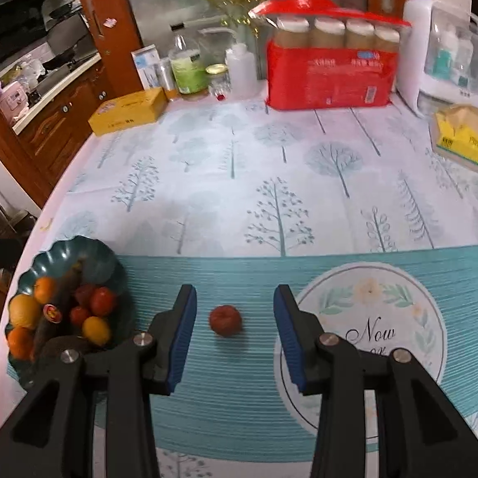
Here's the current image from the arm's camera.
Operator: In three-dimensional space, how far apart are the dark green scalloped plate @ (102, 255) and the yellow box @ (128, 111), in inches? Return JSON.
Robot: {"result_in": 14}
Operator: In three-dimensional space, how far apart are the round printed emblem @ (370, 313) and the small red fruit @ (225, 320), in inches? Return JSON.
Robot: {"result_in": 6}
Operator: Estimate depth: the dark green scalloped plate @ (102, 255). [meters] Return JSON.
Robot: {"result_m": 0.29}
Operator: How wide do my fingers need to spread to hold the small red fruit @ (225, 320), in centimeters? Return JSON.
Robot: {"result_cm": 3}
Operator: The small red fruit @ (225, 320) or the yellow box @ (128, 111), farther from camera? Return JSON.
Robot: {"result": "yellow box"}
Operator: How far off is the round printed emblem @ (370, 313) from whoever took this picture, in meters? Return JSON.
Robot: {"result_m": 0.23}
